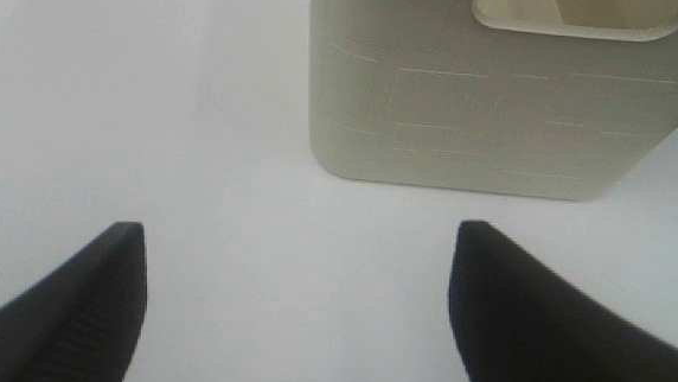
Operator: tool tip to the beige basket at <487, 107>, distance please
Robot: I estimate 233 mm.
